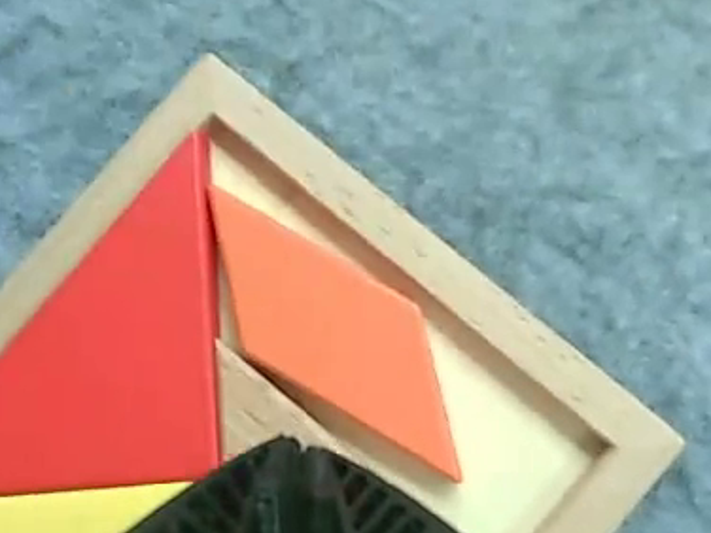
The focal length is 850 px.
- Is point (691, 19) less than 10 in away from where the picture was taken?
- Yes
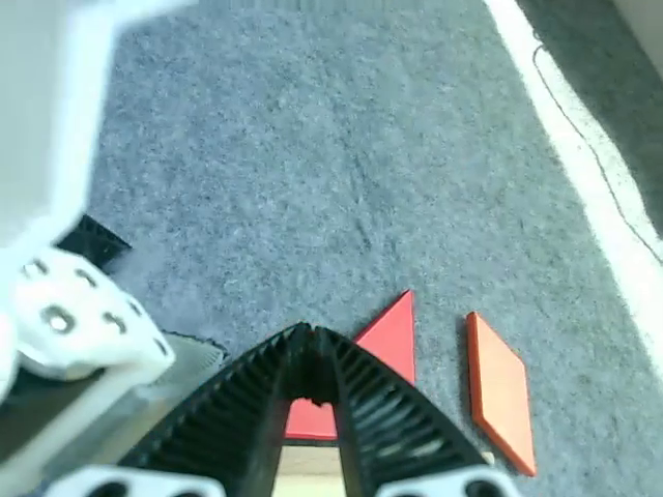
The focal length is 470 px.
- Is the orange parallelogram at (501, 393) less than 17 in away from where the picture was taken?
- Yes
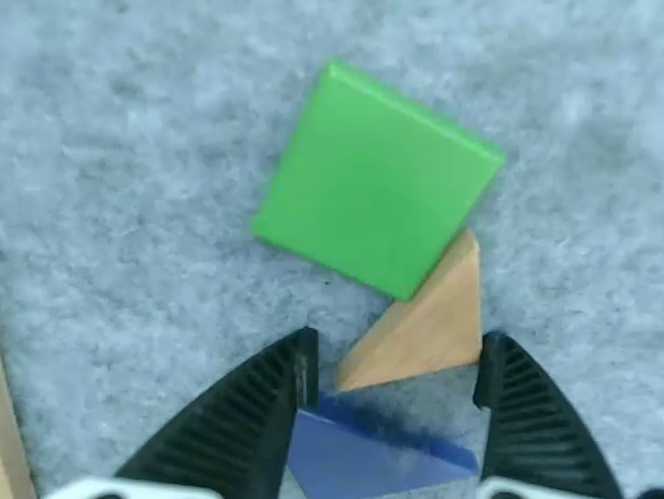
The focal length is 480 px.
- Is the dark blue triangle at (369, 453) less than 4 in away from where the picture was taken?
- No
